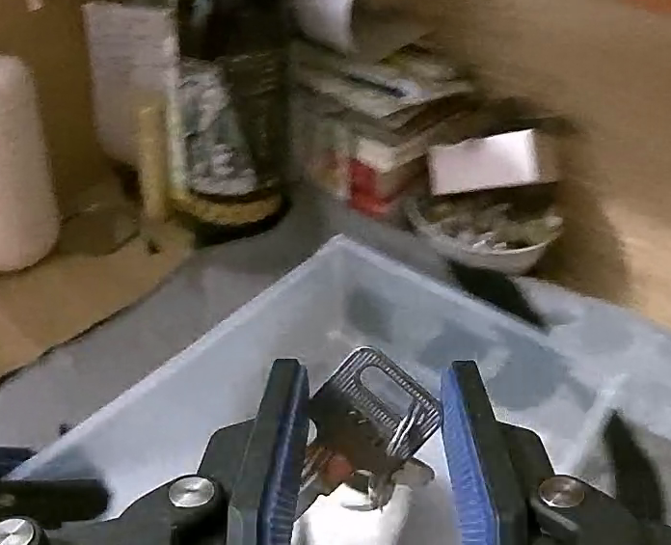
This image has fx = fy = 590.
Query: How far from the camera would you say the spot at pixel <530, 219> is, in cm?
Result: about 38.9 centimeters
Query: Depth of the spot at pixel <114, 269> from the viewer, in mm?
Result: about 426 millimeters
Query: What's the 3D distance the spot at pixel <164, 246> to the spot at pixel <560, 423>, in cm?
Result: about 31.4 centimeters
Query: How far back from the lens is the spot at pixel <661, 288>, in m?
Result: about 0.403 meters
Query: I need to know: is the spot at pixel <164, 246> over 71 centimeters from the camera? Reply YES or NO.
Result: NO
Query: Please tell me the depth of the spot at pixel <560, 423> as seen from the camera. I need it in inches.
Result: about 10.8 inches
